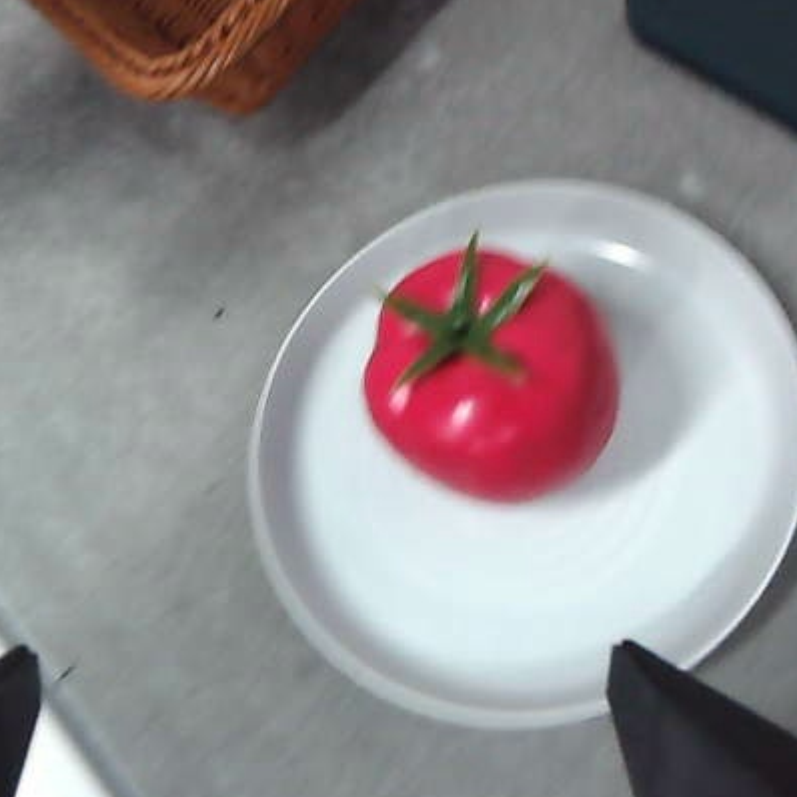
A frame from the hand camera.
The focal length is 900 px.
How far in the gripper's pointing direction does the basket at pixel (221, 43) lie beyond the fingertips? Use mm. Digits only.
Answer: 268
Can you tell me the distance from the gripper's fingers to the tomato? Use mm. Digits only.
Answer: 153
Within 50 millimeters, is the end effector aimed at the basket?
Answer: No.
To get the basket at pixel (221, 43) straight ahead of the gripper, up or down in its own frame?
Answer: up
